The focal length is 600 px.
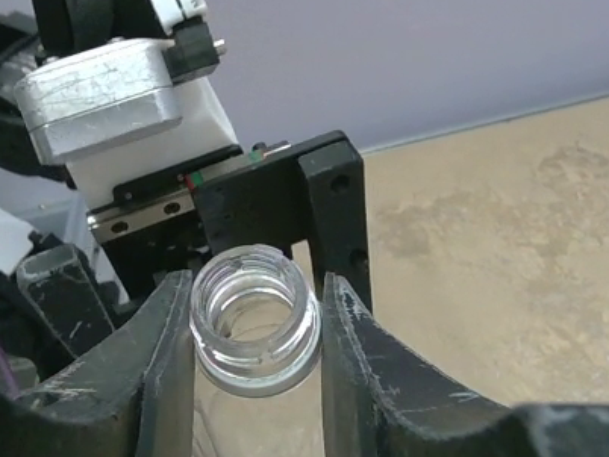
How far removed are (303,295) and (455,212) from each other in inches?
21.42

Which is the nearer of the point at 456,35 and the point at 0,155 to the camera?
the point at 0,155

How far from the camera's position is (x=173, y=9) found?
0.168 meters

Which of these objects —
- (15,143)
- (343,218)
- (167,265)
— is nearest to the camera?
(343,218)

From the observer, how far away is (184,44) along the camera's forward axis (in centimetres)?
16.8

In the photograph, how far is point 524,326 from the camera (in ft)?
1.729

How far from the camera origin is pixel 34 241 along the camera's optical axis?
1.547 ft

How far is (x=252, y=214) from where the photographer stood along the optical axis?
222 mm

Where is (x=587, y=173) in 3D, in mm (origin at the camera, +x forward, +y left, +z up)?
(655, -302, 59)

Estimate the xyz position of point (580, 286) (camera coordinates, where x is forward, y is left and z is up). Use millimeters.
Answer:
(548, -246, -52)

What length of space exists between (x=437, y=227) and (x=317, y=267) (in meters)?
0.426

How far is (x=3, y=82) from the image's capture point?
10.93 inches

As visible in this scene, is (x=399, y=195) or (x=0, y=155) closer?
(x=0, y=155)

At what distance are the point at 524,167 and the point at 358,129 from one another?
216mm

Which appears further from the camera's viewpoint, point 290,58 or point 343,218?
point 290,58

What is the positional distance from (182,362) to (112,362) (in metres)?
0.010

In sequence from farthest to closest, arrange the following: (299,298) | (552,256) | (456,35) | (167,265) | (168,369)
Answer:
1. (456,35)
2. (552,256)
3. (167,265)
4. (299,298)
5. (168,369)

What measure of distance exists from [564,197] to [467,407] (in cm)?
65.3

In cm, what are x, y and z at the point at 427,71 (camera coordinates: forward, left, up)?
(75.1, -15.3, 19.6)

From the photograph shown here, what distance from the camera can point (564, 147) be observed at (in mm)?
692

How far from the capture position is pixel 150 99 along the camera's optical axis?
0.528 ft

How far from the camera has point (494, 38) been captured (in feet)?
2.417

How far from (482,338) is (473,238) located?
0.123m
